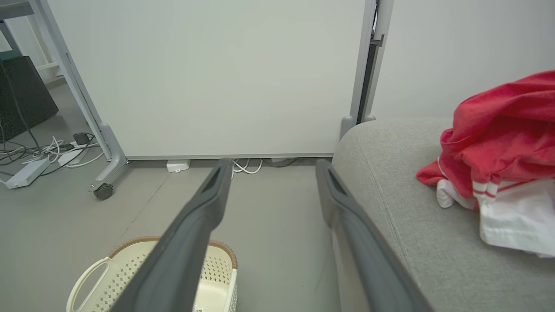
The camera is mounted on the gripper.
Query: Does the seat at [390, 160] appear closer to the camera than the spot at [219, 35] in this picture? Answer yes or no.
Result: yes
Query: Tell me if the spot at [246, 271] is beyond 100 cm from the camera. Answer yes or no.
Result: no
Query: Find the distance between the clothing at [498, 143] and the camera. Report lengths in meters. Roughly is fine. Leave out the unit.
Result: 0.20
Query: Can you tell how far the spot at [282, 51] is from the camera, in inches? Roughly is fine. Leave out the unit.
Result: 26
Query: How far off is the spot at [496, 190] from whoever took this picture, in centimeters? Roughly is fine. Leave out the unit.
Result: 19
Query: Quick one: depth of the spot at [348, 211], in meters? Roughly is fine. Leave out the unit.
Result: 0.08
